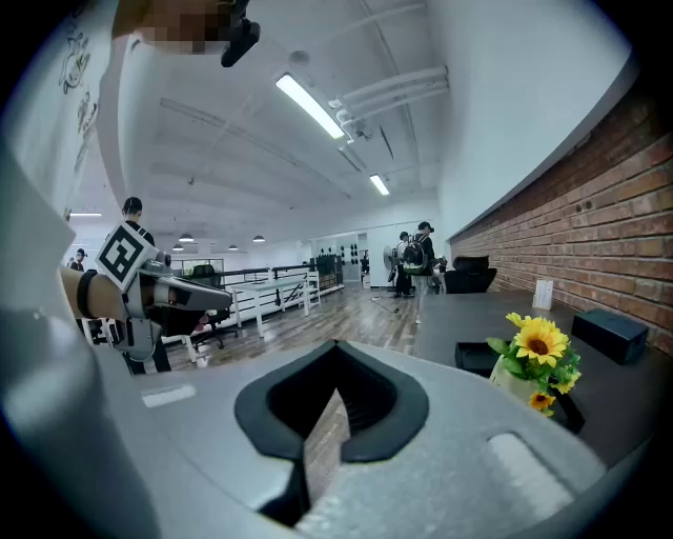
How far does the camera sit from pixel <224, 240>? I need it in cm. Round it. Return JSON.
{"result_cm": 474}

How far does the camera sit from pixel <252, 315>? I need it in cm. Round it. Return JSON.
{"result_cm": 256}

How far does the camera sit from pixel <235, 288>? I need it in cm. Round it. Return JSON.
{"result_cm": 227}

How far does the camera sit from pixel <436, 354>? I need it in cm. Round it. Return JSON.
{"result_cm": 39}

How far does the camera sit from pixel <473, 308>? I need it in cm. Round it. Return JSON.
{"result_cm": 64}

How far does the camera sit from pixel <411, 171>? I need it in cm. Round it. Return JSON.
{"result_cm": 317}

